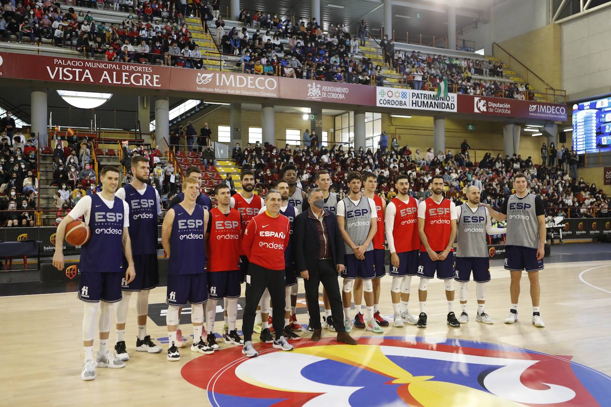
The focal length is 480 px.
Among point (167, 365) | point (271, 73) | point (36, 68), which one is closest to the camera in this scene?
point (167, 365)

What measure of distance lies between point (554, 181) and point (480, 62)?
11.1 m

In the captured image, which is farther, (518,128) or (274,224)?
(518,128)

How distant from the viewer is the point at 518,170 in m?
27.1

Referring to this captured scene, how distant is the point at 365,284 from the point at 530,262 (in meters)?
2.46

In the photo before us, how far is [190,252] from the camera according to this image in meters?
5.44

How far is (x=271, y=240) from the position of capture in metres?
5.58

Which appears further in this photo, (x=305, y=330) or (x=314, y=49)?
(x=314, y=49)

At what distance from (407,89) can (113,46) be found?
14.3 m

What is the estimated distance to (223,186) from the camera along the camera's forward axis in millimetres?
5793

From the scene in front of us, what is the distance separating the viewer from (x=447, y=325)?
6.88 m

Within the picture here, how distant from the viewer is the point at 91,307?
485cm

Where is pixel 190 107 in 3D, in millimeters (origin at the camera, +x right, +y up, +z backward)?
(-6178, 5170, -25984)

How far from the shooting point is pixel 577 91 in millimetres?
30703

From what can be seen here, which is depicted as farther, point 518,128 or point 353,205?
point 518,128

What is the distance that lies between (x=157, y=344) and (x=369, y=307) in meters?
2.78

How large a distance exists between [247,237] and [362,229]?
5.51 ft

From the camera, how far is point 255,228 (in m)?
5.55

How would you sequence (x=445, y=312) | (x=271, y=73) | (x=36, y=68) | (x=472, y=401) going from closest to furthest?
(x=472, y=401) → (x=445, y=312) → (x=36, y=68) → (x=271, y=73)

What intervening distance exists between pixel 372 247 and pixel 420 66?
80.7 feet

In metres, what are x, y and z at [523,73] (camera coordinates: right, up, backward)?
(15.49, 9.26, -34.28)

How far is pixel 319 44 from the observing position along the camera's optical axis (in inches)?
1021

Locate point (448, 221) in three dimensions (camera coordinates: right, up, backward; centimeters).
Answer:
(202, -25, -678)
